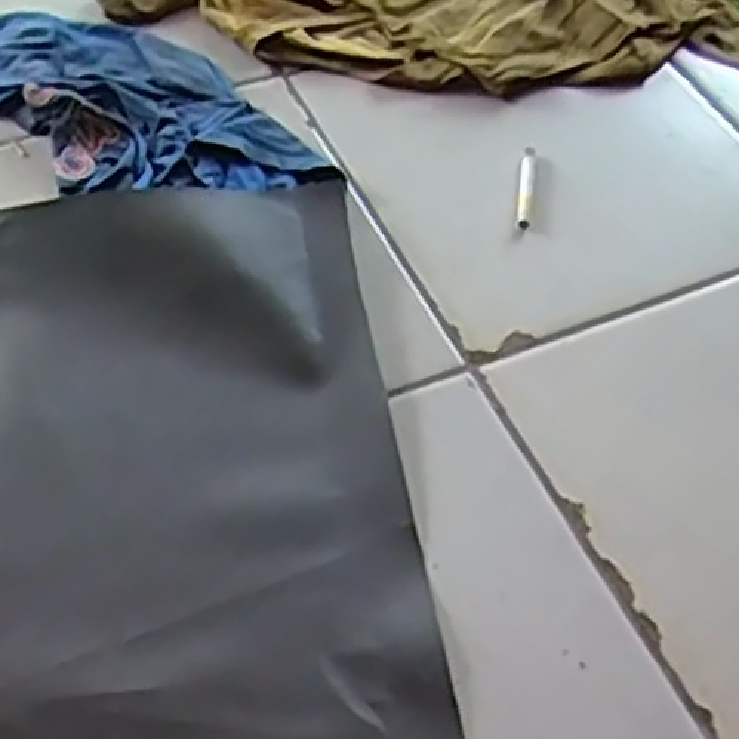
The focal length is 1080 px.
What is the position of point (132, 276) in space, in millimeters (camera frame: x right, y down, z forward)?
(-149, -59, 673)

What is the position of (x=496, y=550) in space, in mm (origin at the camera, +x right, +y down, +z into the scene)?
(69, 98, 601)

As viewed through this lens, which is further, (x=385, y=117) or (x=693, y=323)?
(x=385, y=117)

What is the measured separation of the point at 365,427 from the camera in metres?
0.631

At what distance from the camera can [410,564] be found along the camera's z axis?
1.945 ft

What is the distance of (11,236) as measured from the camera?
681 mm

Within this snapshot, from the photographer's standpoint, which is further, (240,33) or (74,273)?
(240,33)

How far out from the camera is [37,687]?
0.529 metres

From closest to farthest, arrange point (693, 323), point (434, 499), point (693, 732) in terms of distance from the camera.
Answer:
point (693, 732), point (434, 499), point (693, 323)

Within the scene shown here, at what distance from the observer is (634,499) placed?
0.618 metres

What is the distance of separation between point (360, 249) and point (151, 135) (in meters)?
0.169

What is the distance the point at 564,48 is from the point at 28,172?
41.7cm

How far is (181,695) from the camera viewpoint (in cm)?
53.7

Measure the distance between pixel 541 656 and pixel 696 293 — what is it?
10.95 inches

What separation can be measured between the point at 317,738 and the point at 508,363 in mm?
250

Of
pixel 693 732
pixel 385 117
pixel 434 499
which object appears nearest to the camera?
pixel 693 732

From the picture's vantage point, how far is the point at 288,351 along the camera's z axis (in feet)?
2.150

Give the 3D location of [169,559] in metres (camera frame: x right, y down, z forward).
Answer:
(-0.106, 0.100, 0.578)

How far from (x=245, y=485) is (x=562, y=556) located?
0.178 metres

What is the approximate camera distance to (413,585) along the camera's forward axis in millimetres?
586

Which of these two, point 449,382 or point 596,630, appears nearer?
point 596,630

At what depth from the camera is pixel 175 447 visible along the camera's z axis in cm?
61.7

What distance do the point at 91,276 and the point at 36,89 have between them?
17.3 cm
